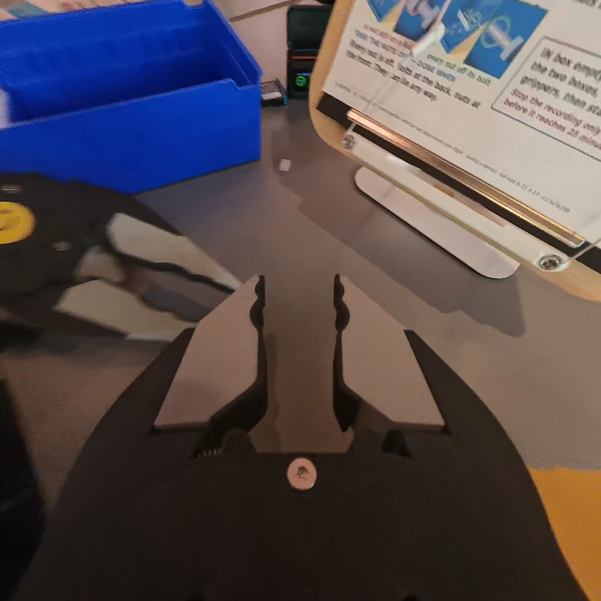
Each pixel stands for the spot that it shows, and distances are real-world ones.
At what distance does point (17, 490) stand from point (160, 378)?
247mm

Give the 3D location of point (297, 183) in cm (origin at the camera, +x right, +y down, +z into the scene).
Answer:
(-0.4, -15.7, 33.9)

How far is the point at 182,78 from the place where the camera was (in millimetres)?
391

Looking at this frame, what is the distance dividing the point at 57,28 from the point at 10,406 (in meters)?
0.434

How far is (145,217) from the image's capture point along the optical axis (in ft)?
0.564

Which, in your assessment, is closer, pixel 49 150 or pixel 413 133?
pixel 413 133

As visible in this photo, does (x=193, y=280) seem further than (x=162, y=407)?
Yes

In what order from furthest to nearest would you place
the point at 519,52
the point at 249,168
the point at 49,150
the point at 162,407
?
the point at 249,168 → the point at 49,150 → the point at 519,52 → the point at 162,407

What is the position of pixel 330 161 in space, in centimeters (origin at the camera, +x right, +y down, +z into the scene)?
(4.2, -19.8, 35.8)

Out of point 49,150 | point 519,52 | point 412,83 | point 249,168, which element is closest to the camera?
point 519,52

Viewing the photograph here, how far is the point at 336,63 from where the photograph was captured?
0.233 m

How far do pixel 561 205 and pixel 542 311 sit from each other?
137 millimetres

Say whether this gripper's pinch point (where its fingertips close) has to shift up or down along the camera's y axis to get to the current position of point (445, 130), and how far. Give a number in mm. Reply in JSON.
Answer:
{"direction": "up", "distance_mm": 124}

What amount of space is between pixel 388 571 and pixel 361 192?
356mm

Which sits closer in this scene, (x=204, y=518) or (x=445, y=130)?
(x=204, y=518)

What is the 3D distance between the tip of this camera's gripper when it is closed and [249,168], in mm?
267

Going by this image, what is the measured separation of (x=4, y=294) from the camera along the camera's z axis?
138 millimetres

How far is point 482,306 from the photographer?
0.270m

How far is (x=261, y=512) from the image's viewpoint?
0.045 m

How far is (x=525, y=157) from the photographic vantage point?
18.5cm

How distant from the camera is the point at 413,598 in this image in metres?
0.037

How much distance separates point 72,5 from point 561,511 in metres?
1.038

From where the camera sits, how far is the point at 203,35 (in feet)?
1.192

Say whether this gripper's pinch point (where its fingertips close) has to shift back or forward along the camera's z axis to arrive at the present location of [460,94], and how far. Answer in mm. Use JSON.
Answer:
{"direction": "forward", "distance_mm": 40}

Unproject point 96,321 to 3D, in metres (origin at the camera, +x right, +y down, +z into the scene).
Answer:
(-0.123, 0.013, 0.152)

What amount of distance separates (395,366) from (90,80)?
53.5cm

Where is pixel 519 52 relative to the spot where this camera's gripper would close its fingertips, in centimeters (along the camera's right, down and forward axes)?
(14.8, -15.3, 1.7)
